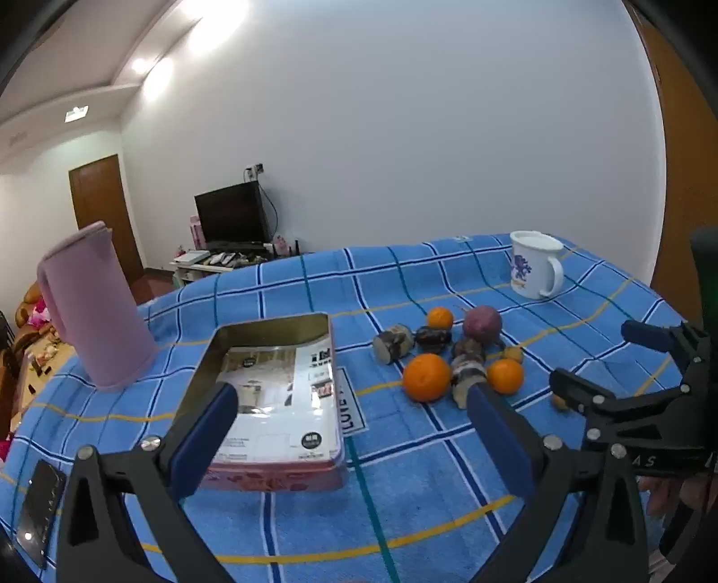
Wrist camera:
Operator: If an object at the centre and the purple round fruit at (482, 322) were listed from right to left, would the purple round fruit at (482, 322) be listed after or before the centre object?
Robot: before
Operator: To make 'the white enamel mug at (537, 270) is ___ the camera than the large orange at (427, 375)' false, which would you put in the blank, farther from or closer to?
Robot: closer to
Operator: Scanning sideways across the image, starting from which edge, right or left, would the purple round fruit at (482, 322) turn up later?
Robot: left
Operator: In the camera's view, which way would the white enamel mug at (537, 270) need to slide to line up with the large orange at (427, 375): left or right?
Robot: left
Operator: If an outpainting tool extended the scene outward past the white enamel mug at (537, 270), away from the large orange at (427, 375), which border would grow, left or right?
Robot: right
